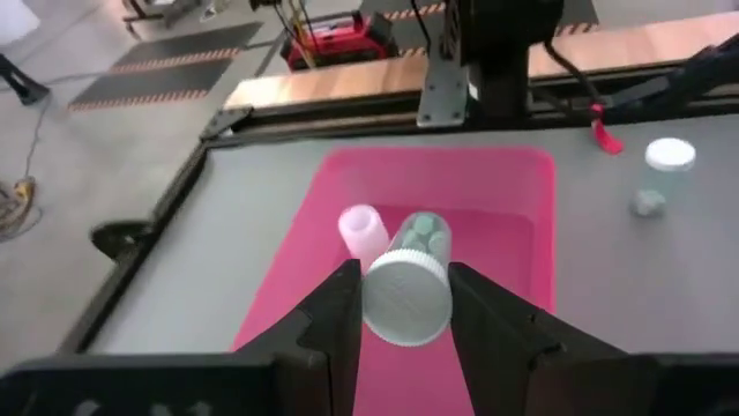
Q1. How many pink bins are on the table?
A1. There is one pink bin on the table.

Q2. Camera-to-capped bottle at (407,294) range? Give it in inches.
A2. About 4.0 inches.

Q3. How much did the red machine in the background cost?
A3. I can't tell its price from the photo.

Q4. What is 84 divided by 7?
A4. 84 divided by 7 is 12.

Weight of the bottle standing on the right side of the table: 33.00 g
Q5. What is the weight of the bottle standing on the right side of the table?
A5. The bottle on the right side of the table weighs 33.00 g.

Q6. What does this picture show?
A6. A black gripper holds a clear, white-capped bottle over a pink bin on a grey table, with another capped bottle standing to the right and a workshop floor behind.

